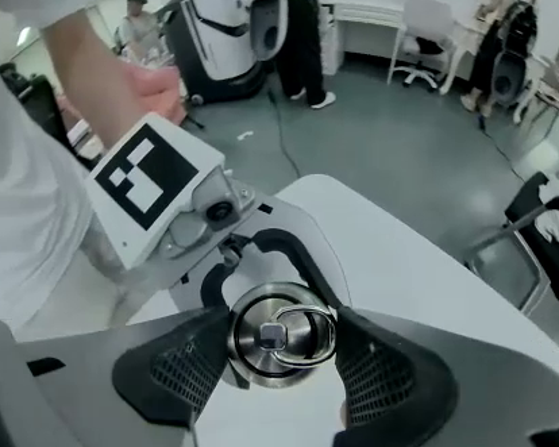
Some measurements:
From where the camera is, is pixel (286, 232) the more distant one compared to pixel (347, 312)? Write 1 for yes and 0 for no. 1
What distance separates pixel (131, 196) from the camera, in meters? 0.105 m
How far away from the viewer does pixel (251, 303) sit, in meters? 0.106 m
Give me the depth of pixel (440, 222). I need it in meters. 1.049 m
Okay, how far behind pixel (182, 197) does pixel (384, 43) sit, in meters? 1.465 m
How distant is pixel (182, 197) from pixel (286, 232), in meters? 0.072 m
